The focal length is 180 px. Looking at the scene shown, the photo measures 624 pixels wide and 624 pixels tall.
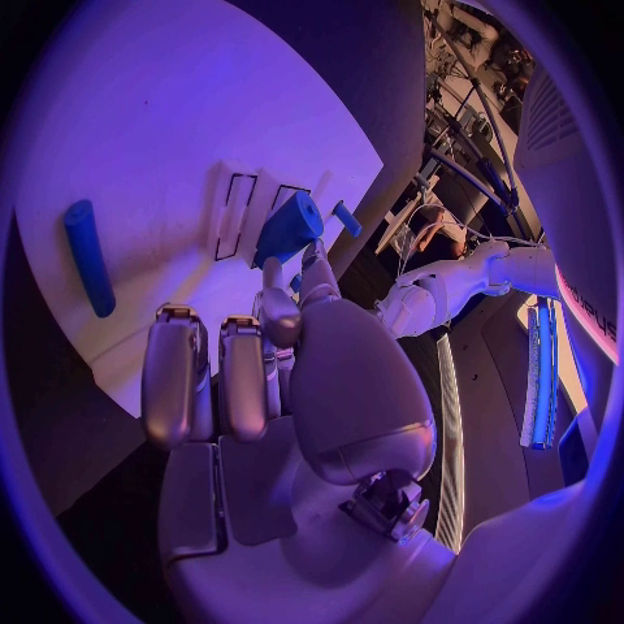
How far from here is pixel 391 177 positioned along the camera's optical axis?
1.069 ft

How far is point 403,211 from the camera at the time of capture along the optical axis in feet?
4.26

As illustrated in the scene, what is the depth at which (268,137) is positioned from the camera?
87mm

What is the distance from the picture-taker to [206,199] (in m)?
0.09

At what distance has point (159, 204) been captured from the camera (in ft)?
0.21

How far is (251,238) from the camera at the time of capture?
0.408 ft

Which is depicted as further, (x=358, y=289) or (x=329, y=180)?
(x=358, y=289)

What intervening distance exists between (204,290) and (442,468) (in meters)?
2.29

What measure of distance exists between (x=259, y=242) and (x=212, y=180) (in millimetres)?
55

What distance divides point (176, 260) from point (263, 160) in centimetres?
7.9

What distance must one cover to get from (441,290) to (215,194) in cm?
38.2

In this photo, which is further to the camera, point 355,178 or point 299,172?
point 355,178

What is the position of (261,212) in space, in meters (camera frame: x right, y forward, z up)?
(-0.031, 0.112, 0.055)

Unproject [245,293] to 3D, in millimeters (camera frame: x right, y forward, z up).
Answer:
(-74, 201, 17)

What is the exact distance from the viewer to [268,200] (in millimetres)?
108

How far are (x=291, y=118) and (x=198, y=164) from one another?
0.209 ft

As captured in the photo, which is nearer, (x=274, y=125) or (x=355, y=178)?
(x=274, y=125)

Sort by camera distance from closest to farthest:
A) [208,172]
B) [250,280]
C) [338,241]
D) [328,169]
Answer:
[208,172] → [328,169] → [250,280] → [338,241]

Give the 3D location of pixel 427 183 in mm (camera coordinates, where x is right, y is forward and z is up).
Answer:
(845, 933, 717)

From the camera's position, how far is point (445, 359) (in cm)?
222.4

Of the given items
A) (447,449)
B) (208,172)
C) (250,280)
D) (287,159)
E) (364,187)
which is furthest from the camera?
(447,449)

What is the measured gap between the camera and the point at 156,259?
0.271ft

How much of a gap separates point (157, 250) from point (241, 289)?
11.1cm
